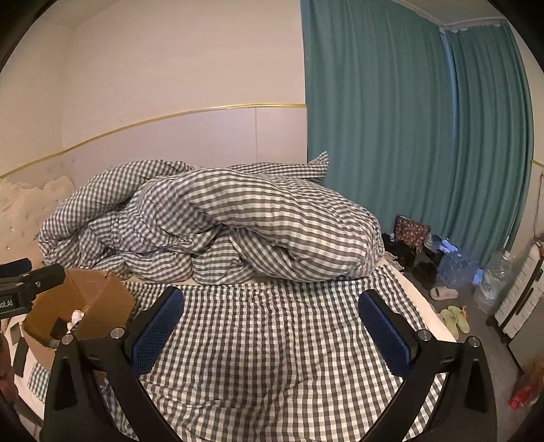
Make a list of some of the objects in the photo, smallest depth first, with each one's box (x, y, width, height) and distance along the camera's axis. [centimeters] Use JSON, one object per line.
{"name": "checkered bed sheet", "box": [140, 267, 284, 174], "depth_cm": 37.0}
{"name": "checkered duvet", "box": [39, 153, 345, 131], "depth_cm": 52.3}
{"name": "black shoe", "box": [412, 262, 25, 28], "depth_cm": 137.7}
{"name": "black shoe", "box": [424, 246, 20, 21], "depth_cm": 154.3}
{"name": "black shoe", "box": [395, 241, 21, 29], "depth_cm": 155.6}
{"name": "brown patterned bag", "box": [393, 215, 37, 38], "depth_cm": 162.0}
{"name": "black shoe", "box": [381, 233, 16, 23], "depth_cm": 167.2}

